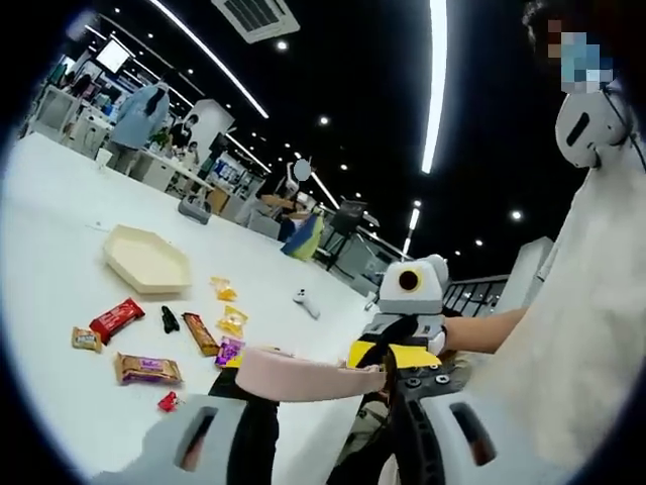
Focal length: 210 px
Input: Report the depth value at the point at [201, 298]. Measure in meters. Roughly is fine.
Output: 0.37 meters
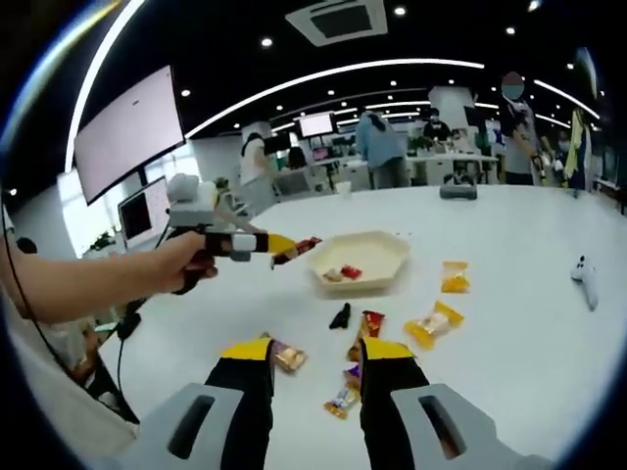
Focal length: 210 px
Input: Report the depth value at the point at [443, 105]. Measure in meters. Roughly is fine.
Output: 3.65 meters
